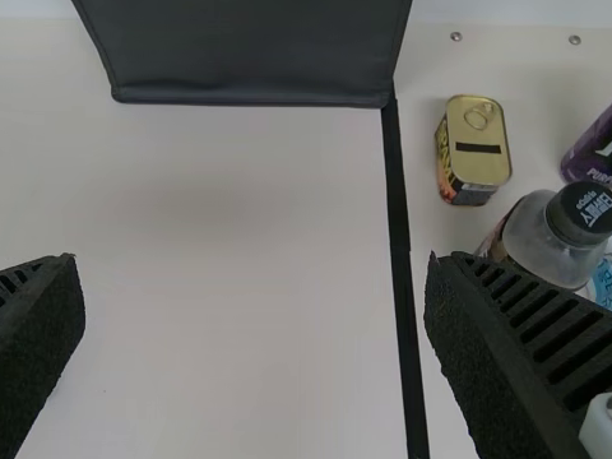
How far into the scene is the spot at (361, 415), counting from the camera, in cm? 41 cm
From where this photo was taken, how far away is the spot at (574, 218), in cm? 31 cm
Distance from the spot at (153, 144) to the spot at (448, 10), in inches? 15 in
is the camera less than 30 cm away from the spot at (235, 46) No
